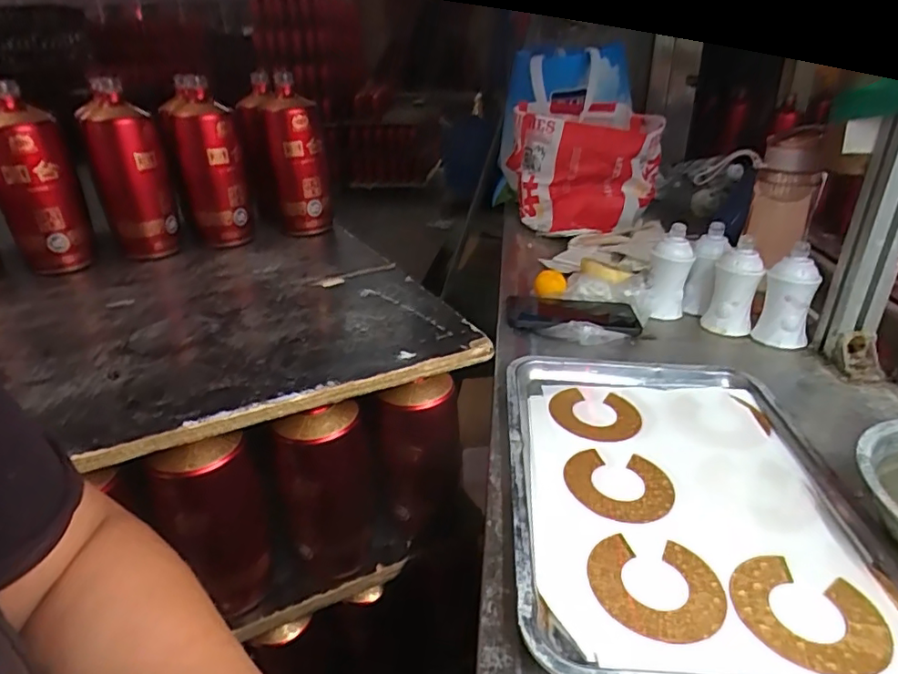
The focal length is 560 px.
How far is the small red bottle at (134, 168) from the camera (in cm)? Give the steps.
Endpoints: (103, 76), (154, 259)
Actual size ≈ 24.2 cm
Size in pixels = √((154 − 103)² + (259 − 76)²) = 190 px
Distance from the camera = focal length × actual size ÷ size in pixels = 560 × 24.2 ÷ 190 = 71.3 cm
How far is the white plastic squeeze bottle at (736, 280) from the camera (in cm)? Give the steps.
Endpoints: (750, 236), (722, 336)
Actual size ≈ 13.1 cm
Size in pixels = √((750 − 722)² + (336 − 236)²) = 104 px
Distance from the camera = focal length × actual size ÷ size in pixels = 560 × 13.1 ÷ 104 = 70.5 cm
